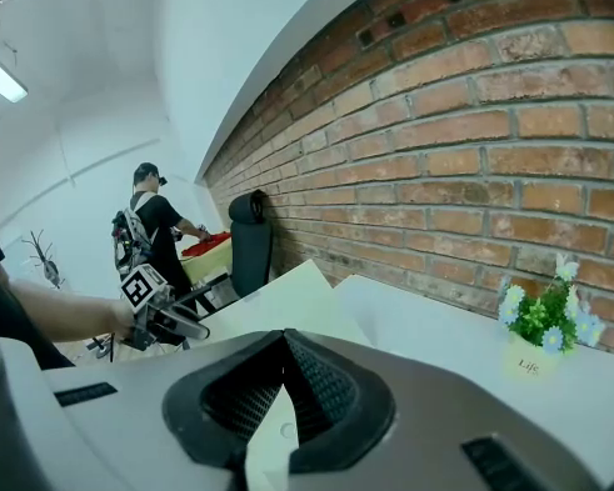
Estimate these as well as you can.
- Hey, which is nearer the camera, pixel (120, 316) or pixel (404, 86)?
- pixel (120, 316)
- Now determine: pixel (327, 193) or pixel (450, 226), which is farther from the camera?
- pixel (327, 193)
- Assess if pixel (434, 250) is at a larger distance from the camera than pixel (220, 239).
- no
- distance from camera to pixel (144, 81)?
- 142.3 cm
